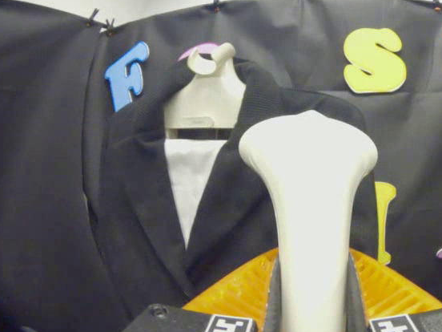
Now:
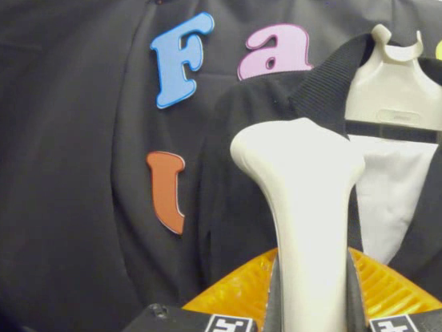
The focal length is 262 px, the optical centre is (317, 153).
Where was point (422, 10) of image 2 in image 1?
[332, 6]
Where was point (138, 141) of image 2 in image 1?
[102, 160]
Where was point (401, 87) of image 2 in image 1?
[210, 94]
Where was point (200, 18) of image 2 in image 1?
[138, 46]
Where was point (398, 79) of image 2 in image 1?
[208, 88]
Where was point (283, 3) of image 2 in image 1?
[205, 23]
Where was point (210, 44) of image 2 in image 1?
[148, 70]
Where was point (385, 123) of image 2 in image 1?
[193, 129]
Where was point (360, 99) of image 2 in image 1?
[178, 110]
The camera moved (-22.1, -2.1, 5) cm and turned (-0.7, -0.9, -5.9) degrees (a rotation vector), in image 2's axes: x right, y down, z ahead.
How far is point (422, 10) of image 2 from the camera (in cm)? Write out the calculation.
Same point in image 1: (332, 6)
Lens distortion: too large to triangulate
Depth by eye ≈ 67.7 cm
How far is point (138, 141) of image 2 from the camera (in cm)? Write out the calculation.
Same point in image 1: (102, 160)
Lens distortion: too large to triangulate
Depth by eye ≈ 71.1 cm
